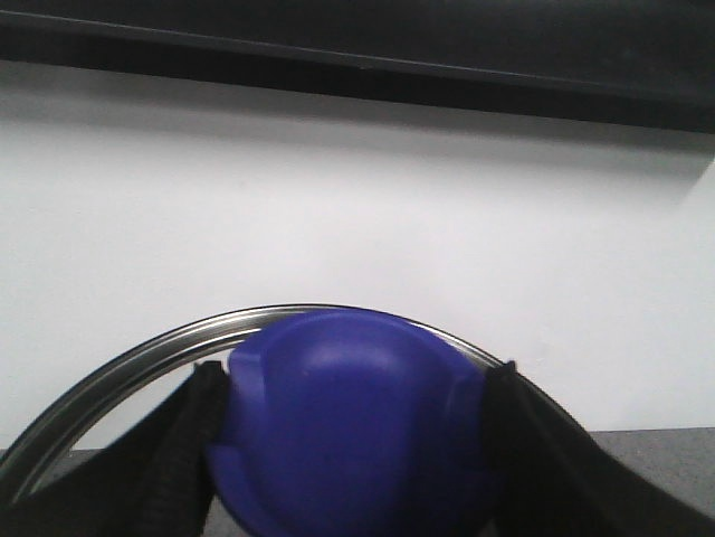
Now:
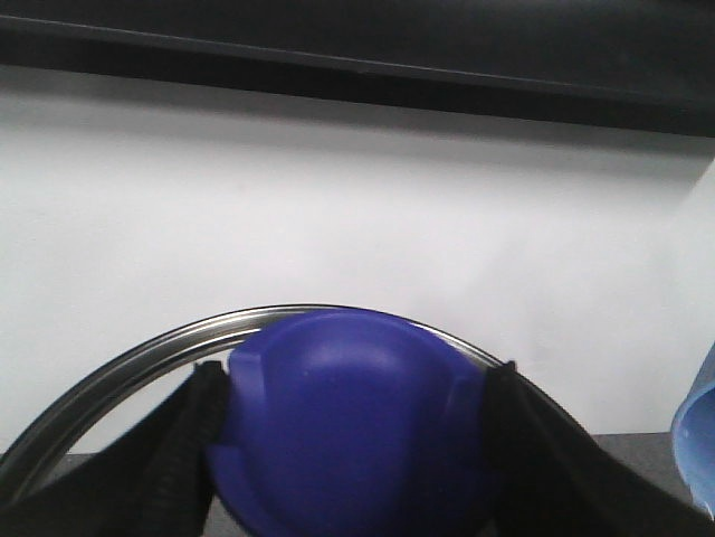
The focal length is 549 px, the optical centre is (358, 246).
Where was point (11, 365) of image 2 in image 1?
[14, 361]
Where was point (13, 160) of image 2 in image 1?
[17, 156]
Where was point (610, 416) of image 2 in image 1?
[611, 414]
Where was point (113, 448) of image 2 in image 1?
on the gripper
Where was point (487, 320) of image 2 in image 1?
[489, 317]
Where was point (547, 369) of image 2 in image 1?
[549, 367]
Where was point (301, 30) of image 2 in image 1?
[304, 26]
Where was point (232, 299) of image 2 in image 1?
[235, 296]
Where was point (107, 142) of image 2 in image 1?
[111, 139]
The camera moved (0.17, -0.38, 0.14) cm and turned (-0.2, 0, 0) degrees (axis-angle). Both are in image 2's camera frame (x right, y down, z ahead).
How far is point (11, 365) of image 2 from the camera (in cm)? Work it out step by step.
Same point in image 1: (14, 361)
Lens distortion: small
With the camera's turn undone = (14, 361) rotated by (0.2, 0, 0) degrees = (14, 359)
Shift in y = 359 − 365 = -6 px, too small to triangulate
Depth ≈ 39.7 cm
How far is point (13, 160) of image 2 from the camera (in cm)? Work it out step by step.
Same point in image 1: (17, 156)
Lens distortion: small
With the camera's turn undone = (17, 156) rotated by (0.2, 0, 0) degrees = (17, 154)
Shift in y = 154 − 160 = -6 px, too small to triangulate
Depth ≈ 33.8 cm
